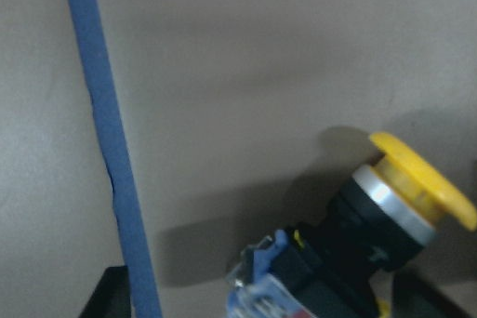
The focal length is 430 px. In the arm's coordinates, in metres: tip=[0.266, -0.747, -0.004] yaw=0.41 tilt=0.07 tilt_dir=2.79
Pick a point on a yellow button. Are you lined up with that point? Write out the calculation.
Yellow button: at (407, 192)
Where the gripper would land: (257, 274)
Gap right in the image ≈ 0.043 m
Gap up in the image ≈ 0.038 m
Image right, in the arm's axes = (cos(yaw), sin(yaw)) = (cos(0.41), sin(0.41)) = (0.917, 0.399)
Image up, in the arm's axes = (-sin(yaw), cos(yaw)) = (-0.399, 0.917)
Move = gap right × image right + gap up × image up = 0.043 × (0.917, 0.399) + 0.038 × (-0.399, 0.917) = (0.024, 0.052) m
New position = tip + move = (0.266, -0.747) + (0.024, 0.052) = (0.290, -0.695) m
Distance to move = √(0.024² + 0.052²) = 0.057 m
Lined up (within 0.02 m)? 0.057 ≥ 0.02, so no
